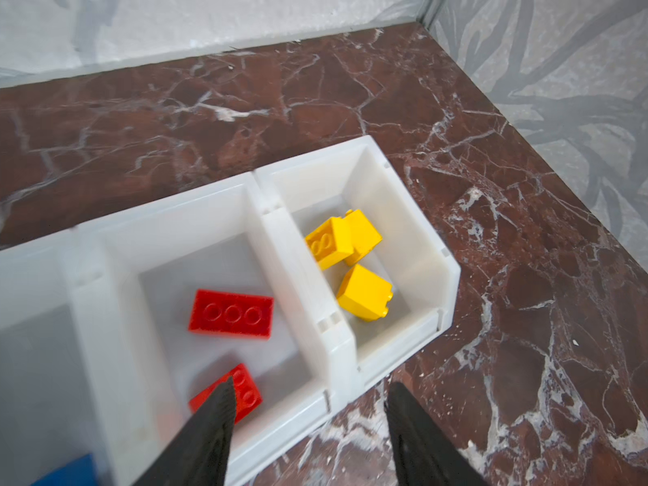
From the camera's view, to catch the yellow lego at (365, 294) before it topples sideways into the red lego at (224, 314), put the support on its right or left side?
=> Left
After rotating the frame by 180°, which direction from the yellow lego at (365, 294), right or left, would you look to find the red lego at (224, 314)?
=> Right
